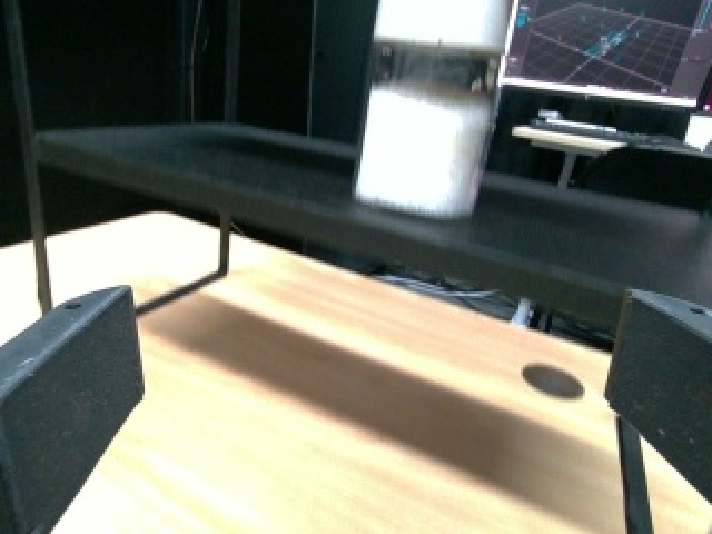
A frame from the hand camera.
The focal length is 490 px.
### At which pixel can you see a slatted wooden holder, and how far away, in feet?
not in the image

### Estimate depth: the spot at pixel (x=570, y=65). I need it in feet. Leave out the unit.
5.0

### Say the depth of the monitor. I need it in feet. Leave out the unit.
4.8

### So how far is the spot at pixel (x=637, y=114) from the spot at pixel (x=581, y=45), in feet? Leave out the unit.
0.9

